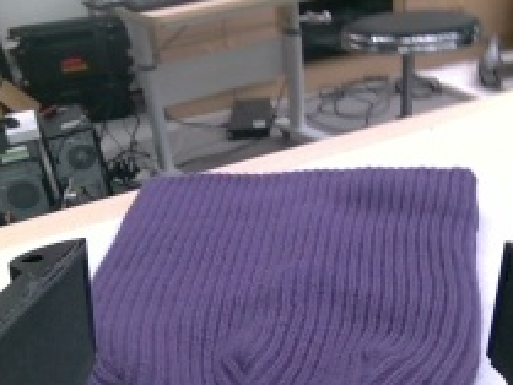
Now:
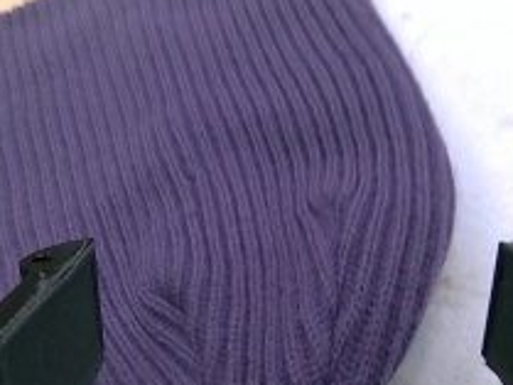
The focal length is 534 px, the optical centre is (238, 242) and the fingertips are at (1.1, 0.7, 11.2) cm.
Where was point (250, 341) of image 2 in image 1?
out of view
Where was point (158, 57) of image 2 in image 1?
[311, 233]
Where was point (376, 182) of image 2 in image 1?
[414, 354]
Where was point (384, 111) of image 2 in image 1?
[443, 319]
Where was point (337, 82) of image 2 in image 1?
[422, 292]
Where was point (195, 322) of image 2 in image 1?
[249, 381]
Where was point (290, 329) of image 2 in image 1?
out of view
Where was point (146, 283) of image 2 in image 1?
[230, 350]
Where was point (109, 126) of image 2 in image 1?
[258, 259]
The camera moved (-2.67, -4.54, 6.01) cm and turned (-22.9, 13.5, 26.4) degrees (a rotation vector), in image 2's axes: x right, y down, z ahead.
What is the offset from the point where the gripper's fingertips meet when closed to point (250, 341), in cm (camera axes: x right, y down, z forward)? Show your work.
Same point in image 1: out of view, so can't triangulate
Depth by eye ~ 14.0 cm
Right of the camera = (x - centre x) * depth / focal length = (250 - 238) * 14.0 / 534 = 0.3 cm
Down from the camera = (y - centre y) * depth / focal length = (341 - 242) * 14.0 / 534 = 2.6 cm
From the fingertips = (right, down, depth) - fingertips = (0.3, 2.6, 14.0) - (1.1, 0.7, 11.2) = (-0.8, 1.9, 2.8) cm
If I closed now, would that point be between the fingertips? no
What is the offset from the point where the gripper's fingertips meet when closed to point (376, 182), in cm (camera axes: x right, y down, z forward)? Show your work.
Same point in image 1: (414, 354)
Lens distortion: small
Corrected for the turn = (414, 354) rotated by (22.9, -13.5, -26.4) degrees = (269, 84)
Shift in x = 269 - 376 = -107 px
Pixels from centre = 269 - 238 = 31 px
Depth = (focal length * move right - pixels from centre * move ahead) / shift = (534 * (-2.67) - 31 * 6.01) / (-107) = (-1425.78 - 186.31) / (-107) = -1612.09 / (-107) = 15.1 cm
Right of the camera = (x - centre x) * depth / focal length = (376 - 238) * 15.1 / 534 = 3.9 cm
Down from the camera = (y - centre y) * depth / focal length = (182 - 242) * 15.1 / 534 = -1.7 cm
From the fingertips = (right, down, depth) - fingertips = (3.9, -1.7, 15.1) - (1.1, 0.7, 11.2) = (2.8, -2.4, 3.9) cm
If I closed now, would that point be between the fingertips? no
